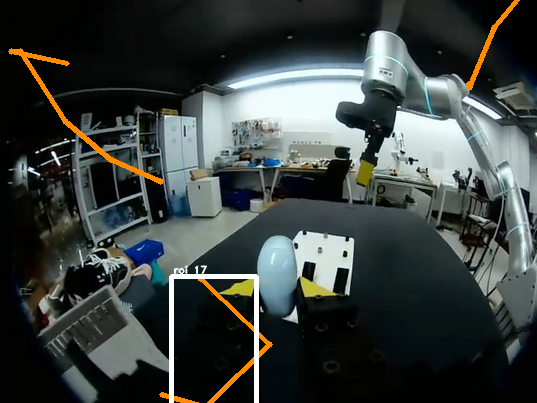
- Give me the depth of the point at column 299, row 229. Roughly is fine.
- 2 feet.
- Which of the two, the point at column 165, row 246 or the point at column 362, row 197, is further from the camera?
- The point at column 362, row 197.
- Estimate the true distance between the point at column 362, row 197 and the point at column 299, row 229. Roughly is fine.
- 9 feet.
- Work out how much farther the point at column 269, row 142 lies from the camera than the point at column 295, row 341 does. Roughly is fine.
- 10 feet.
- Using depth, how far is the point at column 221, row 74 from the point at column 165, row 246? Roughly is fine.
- 11 feet.
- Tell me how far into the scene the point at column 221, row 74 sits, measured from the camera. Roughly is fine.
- 9 feet.
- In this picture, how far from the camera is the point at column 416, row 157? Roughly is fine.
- 8 feet.
